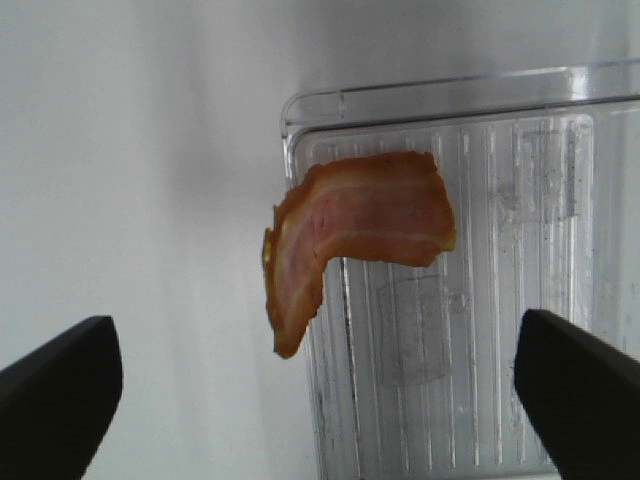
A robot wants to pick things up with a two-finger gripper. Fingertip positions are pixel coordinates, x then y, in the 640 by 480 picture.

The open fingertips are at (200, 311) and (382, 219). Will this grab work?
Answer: Yes

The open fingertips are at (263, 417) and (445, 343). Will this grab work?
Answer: No

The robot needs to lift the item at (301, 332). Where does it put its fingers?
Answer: [[238, 271], [338, 258]]

